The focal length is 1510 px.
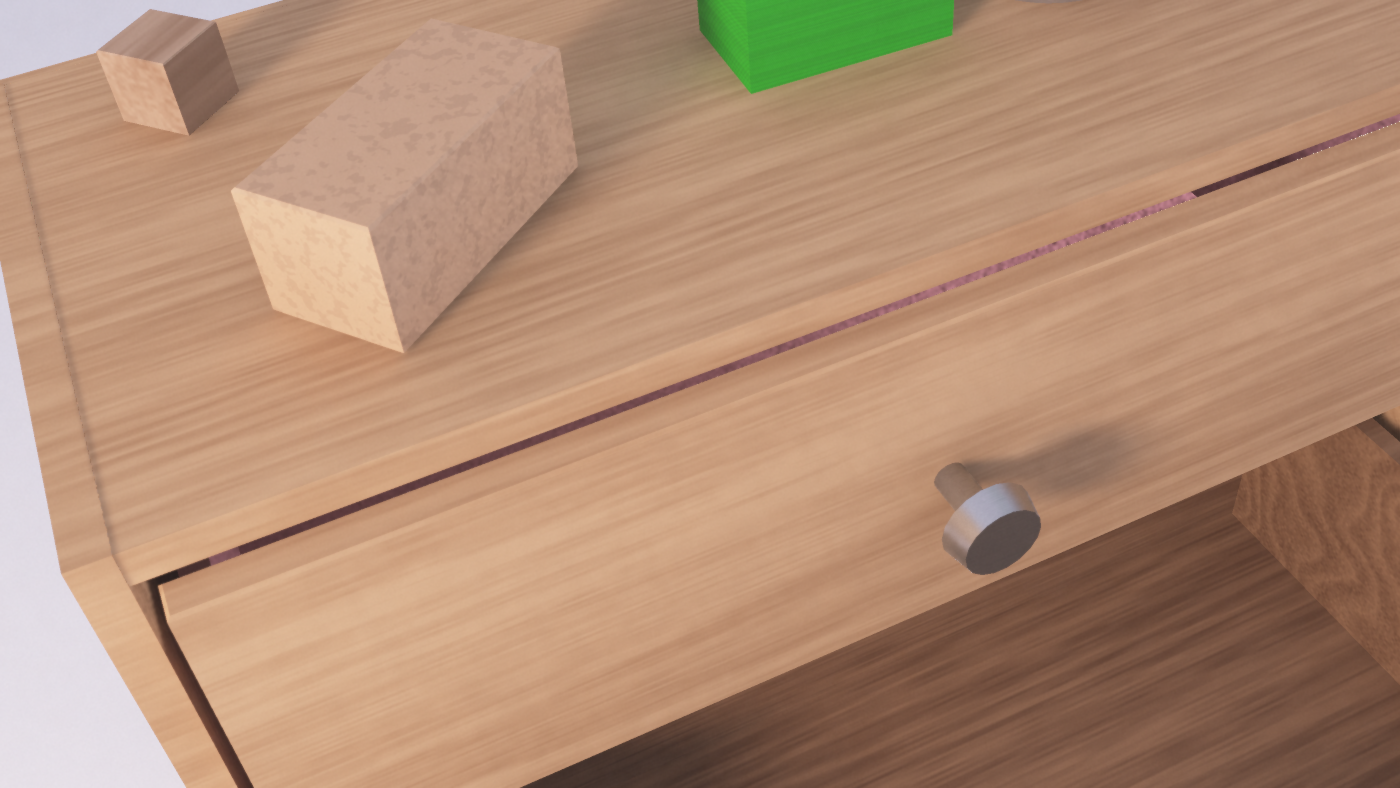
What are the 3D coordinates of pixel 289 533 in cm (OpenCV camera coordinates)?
(-13.9, 4.7, 51.0)

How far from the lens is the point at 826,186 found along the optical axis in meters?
0.410

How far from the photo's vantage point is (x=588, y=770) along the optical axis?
0.571 metres

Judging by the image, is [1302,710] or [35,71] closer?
[35,71]

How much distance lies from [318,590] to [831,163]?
0.179 m

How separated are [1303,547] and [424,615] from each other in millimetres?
401

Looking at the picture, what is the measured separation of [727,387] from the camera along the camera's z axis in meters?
0.376

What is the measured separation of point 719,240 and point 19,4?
47.22 inches

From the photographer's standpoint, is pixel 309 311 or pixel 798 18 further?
pixel 798 18

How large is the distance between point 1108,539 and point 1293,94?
25.0 cm

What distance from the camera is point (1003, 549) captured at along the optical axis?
413 mm

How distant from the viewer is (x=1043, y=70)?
442 millimetres

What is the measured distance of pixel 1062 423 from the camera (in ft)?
1.433

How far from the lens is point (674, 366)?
0.371 meters

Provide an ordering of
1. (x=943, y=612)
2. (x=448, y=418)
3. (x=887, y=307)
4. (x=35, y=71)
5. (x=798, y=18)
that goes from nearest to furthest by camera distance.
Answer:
(x=448, y=418) → (x=798, y=18) → (x=35, y=71) → (x=887, y=307) → (x=943, y=612)

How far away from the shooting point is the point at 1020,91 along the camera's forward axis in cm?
43.5

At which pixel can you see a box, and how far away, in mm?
[410,182], 358 mm

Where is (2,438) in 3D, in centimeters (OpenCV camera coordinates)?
(-44.6, 2.8, 96.6)
